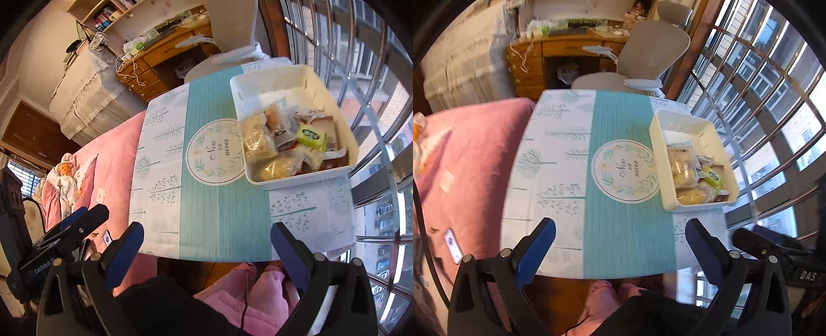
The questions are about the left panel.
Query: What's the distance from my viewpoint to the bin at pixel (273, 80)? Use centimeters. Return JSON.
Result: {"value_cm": 37.2}
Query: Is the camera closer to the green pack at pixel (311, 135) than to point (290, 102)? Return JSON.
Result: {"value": true}
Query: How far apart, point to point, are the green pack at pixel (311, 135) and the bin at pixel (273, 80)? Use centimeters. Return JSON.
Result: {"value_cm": 24.0}
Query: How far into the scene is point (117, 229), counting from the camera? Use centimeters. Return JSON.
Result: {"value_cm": 69.8}
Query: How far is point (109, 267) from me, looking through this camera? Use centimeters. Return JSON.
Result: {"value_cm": 6.5}
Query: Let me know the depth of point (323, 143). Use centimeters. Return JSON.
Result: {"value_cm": 23.9}
